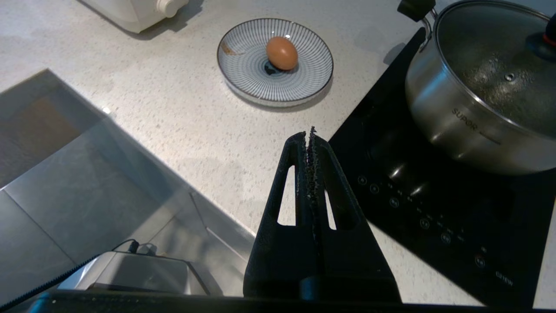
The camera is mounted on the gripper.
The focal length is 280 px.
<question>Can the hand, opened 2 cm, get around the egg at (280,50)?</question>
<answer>Nope.</answer>
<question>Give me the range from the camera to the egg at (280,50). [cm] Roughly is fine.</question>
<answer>About 43 cm.</answer>
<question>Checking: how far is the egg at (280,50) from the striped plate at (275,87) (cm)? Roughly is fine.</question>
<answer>Close to 6 cm.</answer>
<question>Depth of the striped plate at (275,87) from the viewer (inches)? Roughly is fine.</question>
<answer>That's 17 in.</answer>
